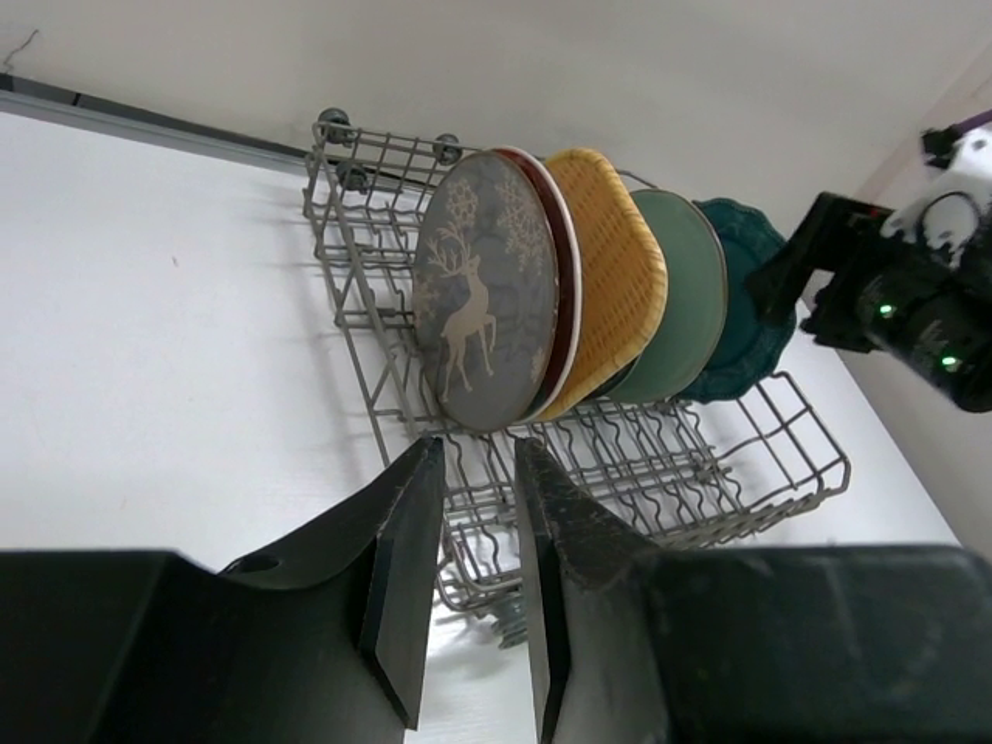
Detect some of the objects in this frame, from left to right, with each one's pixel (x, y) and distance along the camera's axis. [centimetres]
- gray deer plate: [485, 292], 44.1 cm
- red plate: [566, 338], 40.1 cm
- yellow woven basket: [625, 276], 44.2 cm
- metal dish rack: [684, 475], 59.4 cm
- green plate: [690, 330], 50.3 cm

